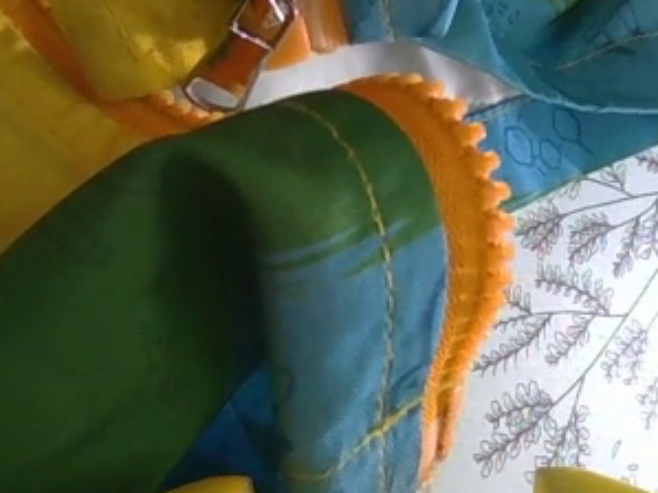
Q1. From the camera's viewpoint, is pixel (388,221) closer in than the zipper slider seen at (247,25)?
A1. yes

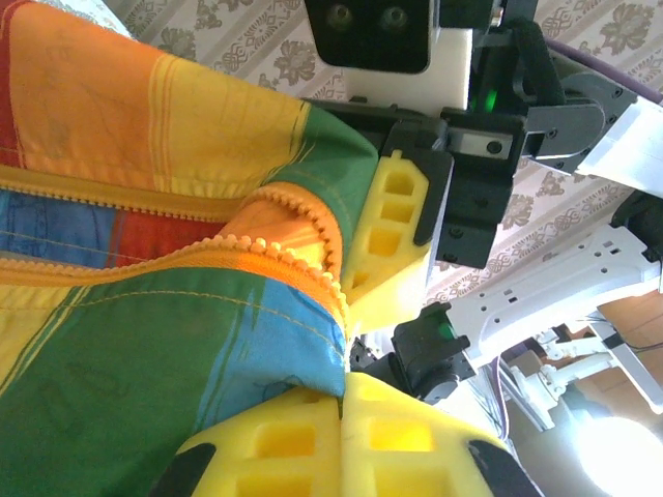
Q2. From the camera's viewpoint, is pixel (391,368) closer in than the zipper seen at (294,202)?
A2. no

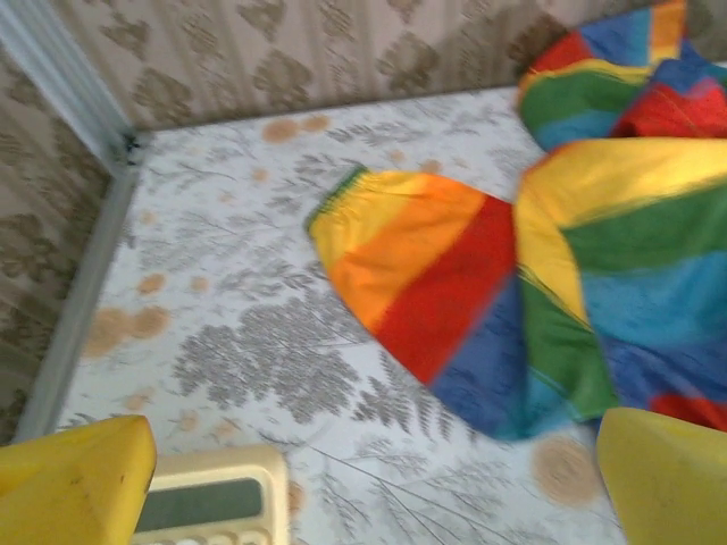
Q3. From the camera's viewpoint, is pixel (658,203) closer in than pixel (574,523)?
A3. no

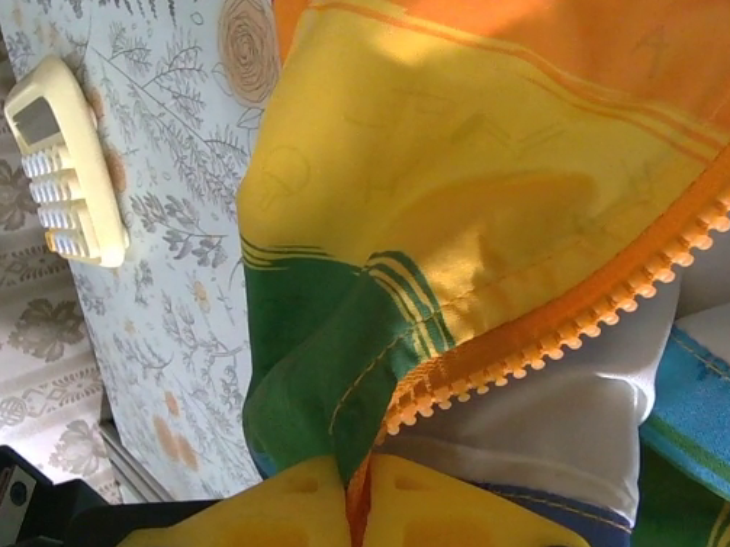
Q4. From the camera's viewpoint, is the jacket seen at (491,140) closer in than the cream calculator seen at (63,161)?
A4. yes

